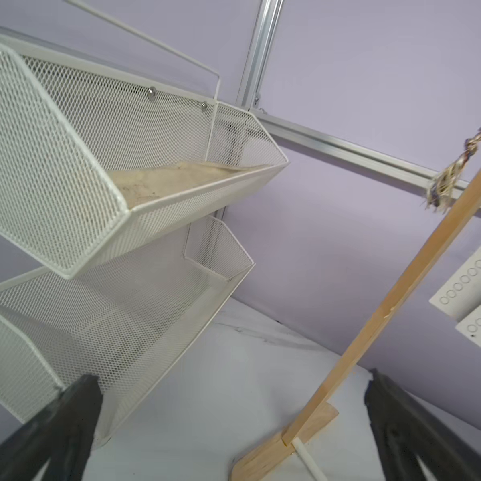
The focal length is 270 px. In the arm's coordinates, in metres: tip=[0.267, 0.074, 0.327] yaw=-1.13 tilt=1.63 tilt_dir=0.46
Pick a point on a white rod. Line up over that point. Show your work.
White rod: pixel (298, 445)
Going straight down, the gripper lands: below the picture
Gap right in the picture ≈ 0.173 m
Gap up in the picture ≈ 0.180 m
Picture right, in the arm's axes = (cos(yaw), sin(yaw)) = (cos(-1.13), sin(-1.13)) = (0.427, -0.904)
Picture up, in the arm's axes = (-sin(yaw), cos(yaw)) = (0.904, 0.427)
Move = gap right * picture right + gap up * picture up = 0.173 * (0.427, -0.904) + 0.180 * (0.904, 0.427) = (0.237, -0.080) m
Target = tip + move = (0.267, 0.074) + (0.237, -0.080) = (0.504, -0.006) m
Distance to move = sqrt(0.237^2 + (-0.080)^2) = 0.250 m
Lined up to begin with (within 0.02 m)? 0.250 >= 0.02, so no
